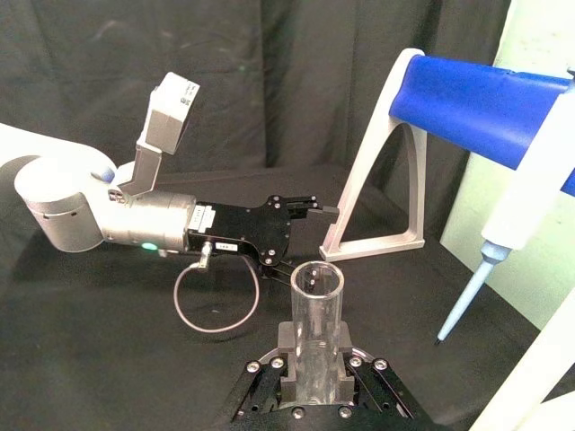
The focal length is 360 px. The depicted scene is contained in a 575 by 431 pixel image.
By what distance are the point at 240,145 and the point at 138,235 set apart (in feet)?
1.55

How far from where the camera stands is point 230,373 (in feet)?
1.11

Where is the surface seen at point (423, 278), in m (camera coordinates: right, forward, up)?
(0.188, 0.484, -0.086)

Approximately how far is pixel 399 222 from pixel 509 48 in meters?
0.46

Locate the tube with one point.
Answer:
(316, 310)

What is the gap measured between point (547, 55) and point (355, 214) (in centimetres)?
47.0

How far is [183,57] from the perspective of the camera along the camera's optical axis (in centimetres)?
65.9

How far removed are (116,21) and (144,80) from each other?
103 mm

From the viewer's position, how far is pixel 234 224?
346 millimetres

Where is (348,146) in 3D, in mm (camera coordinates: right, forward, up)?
(144, 828, 163)

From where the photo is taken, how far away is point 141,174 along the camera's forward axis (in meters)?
0.28

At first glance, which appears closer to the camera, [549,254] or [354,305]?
[354,305]

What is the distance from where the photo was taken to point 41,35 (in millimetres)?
602

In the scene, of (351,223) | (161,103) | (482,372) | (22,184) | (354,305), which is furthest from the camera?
(351,223)

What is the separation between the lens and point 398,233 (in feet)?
1.92

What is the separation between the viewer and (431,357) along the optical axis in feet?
1.22

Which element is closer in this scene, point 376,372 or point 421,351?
point 376,372

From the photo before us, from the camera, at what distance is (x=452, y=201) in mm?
912
